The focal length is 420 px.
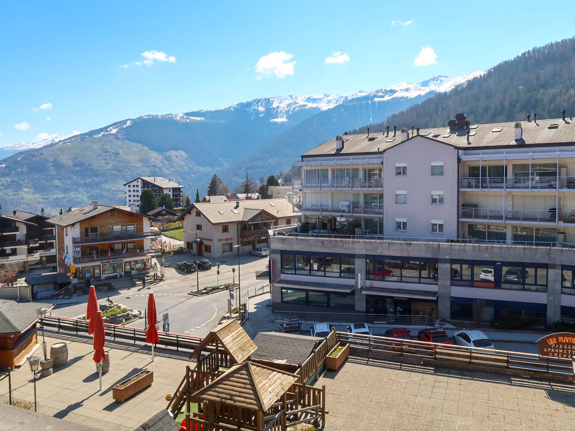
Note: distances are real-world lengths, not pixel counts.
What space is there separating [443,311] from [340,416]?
23653mm

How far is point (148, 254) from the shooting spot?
59.9 m

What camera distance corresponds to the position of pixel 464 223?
3938cm

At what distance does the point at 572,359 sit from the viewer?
1623 cm

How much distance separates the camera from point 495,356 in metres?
18.0

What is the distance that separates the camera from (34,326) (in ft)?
80.2

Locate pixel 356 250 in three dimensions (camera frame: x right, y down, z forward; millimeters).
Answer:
(6281, 3198, 38094)

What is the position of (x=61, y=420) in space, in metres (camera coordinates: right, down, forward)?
(-5.07, 4.60, 9.33)

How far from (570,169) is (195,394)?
117ft

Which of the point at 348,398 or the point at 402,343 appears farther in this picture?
the point at 402,343

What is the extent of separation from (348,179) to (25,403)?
3481 centimetres

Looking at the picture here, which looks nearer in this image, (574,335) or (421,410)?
(421,410)

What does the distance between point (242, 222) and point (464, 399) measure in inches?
2337

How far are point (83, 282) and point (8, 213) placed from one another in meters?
33.4

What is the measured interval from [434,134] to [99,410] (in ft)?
132

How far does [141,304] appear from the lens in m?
46.9

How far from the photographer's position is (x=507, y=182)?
36812mm

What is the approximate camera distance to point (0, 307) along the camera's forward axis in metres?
23.0

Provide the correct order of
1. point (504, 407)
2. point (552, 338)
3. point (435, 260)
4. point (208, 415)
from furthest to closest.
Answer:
1. point (435, 260)
2. point (552, 338)
3. point (504, 407)
4. point (208, 415)

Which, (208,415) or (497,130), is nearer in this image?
(208,415)

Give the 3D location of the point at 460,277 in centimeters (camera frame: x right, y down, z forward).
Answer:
(1445, 520, 3481)

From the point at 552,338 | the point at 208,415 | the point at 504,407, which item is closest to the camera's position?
the point at 208,415

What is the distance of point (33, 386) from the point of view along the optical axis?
789 inches
